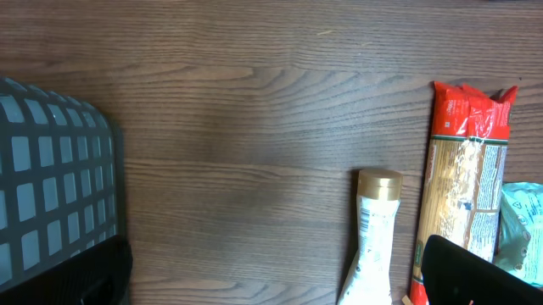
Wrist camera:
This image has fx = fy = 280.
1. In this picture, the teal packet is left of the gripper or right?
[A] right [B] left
[A]
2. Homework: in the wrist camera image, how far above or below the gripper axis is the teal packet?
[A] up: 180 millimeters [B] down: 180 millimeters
[B]
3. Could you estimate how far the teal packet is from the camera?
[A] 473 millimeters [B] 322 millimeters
[B]
